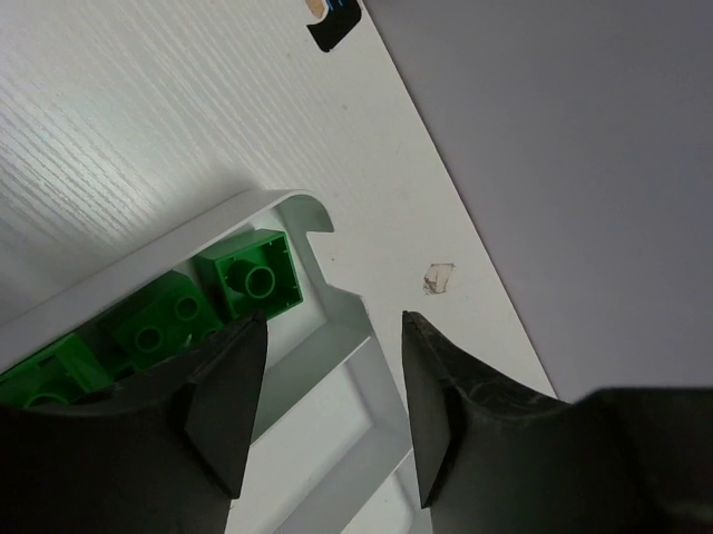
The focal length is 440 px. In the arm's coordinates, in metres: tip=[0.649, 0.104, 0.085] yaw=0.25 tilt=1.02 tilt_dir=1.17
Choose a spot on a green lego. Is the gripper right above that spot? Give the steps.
Green lego: at (246, 272)
Spot straight below the gripper: (267, 302)
Error right in the image ~ -0.011 m
Error up in the image ~ 0.014 m
Image right, in the arm's axes = (cos(yaw), sin(yaw)) = (cos(0.25), sin(0.25)) = (0.969, 0.247)
Image up, in the arm's axes = (-sin(yaw), cos(yaw)) = (-0.247, 0.969)
Move = error right * image right + error up * image up = -0.011 * (0.969, 0.247) + 0.014 * (-0.247, 0.969) = (-0.014, 0.011) m
Goal = tip + move = (0.649, 0.104) + (-0.014, 0.011) = (0.635, 0.115) m
Length of the move = sqrt((-0.014)**2 + 0.011**2) = 0.018 m
Lined up (within 0.02 m)? 0.018 < 0.02, so yes
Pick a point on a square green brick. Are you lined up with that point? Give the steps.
Square green brick: at (167, 317)
Spot straight below the gripper: (267, 302)
Error right in the image ~ -0.039 m
Error up in the image ~ 0.000 m
Image right, in the arm's axes = (cos(yaw), sin(yaw)) = (cos(0.25), sin(0.25)) = (0.969, 0.247)
Image up, in the arm's axes = (-sin(yaw), cos(yaw)) = (-0.247, 0.969)
Move = error right * image right + error up * image up = -0.039 * (0.969, 0.247) + 0.000 * (-0.247, 0.969) = (-0.038, -0.010) m
Goal = tip + move = (0.649, 0.104) + (-0.038, -0.010) = (0.611, 0.094) m
Length of the move = sqrt((-0.038)**2 + (-0.010)**2) = 0.039 m
Lined up (within 0.02 m)? 0.039 >= 0.02, so no
